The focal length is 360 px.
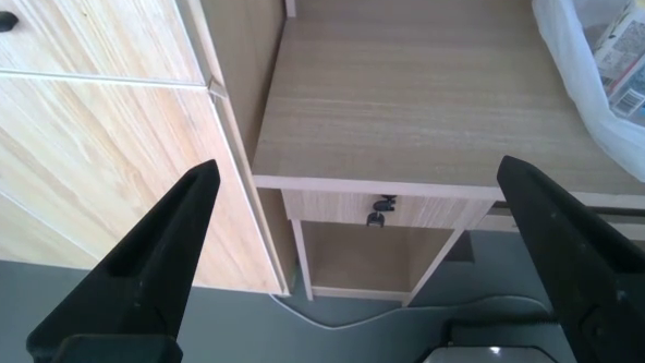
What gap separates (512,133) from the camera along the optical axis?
0.489 metres

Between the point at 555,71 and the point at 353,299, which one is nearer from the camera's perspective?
the point at 555,71

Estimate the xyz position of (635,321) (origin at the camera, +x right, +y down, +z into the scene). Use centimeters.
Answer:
(6.2, 2.7, 7.0)

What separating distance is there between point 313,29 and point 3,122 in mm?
457

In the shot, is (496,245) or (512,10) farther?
(496,245)

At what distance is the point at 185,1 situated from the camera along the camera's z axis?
310 mm

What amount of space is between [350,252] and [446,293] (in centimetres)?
33.4

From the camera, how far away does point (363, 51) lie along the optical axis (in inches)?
22.93

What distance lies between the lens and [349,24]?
2.045 ft

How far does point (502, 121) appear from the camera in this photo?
1.642ft

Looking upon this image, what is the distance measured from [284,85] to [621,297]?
19.91 inches

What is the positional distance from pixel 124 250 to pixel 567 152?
53.7 centimetres

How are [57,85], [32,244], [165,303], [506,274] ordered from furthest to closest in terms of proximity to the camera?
[506,274] → [32,244] → [57,85] → [165,303]

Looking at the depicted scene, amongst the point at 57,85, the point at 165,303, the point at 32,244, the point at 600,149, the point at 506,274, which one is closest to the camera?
the point at 165,303

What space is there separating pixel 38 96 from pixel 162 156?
147 mm

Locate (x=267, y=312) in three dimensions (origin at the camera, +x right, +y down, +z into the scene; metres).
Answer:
(-0.162, 0.392, 1.073)

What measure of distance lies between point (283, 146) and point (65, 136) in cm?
28.6

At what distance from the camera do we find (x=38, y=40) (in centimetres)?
34.8

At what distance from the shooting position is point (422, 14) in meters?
0.642

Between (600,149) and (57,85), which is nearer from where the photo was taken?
(57,85)

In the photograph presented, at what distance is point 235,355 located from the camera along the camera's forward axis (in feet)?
3.312

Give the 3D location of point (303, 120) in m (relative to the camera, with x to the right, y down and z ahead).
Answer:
(-0.025, -0.083, 0.500)

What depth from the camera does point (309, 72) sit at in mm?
555
